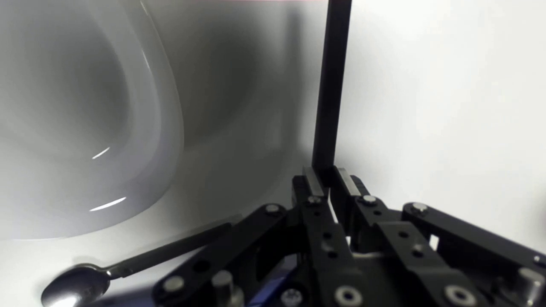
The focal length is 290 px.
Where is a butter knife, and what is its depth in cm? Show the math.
Location: (332, 85)
Edge pixels: (319, 85), (342, 87)
Apparent span = √((342 - 319)² + (87 - 85)²) = 23 px
Actual span ≈ 1.2 cm
Distance = focal length × actual span / apparent span = 290 × 1.2 / 23 = 15.1 cm
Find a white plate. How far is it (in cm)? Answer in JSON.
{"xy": [166, 106], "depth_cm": 21.7}
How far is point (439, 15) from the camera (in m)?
0.19
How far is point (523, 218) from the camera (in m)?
0.25
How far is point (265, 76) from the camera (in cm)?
20.8
